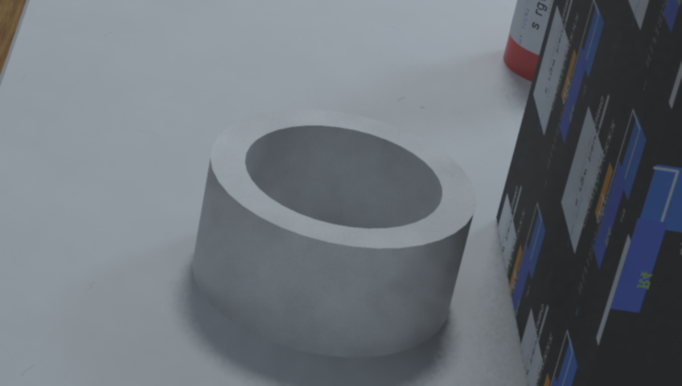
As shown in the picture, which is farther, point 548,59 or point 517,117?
point 517,117

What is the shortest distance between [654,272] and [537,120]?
16.3 cm

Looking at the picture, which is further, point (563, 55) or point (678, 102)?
point (563, 55)

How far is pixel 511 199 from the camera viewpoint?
0.75 m

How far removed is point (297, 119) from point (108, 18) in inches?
7.61

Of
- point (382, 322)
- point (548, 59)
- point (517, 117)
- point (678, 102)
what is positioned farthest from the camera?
point (517, 117)

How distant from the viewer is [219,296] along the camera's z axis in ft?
2.22

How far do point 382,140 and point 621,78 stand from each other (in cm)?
13.8

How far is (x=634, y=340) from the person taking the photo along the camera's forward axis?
585 millimetres

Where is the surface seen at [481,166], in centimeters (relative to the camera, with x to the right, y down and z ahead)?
(6.3, -1.2, 81.8)

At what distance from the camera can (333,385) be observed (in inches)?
25.68

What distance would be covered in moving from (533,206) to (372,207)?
67 millimetres

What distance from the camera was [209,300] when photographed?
683 mm

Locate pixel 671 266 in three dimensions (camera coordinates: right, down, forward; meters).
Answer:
(0.104, 0.023, 0.572)

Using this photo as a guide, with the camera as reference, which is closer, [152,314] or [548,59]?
[152,314]

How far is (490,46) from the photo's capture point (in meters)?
0.93

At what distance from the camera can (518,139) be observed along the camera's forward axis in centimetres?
75.7

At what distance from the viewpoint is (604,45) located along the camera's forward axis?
63.6 cm

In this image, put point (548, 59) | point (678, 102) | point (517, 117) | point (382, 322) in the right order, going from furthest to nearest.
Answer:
point (517, 117), point (548, 59), point (382, 322), point (678, 102)

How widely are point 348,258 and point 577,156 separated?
3.53 inches

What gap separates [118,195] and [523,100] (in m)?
0.24

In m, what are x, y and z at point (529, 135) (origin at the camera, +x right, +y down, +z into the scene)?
(0.076, -0.023, 0.736)

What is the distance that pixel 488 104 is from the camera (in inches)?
34.42
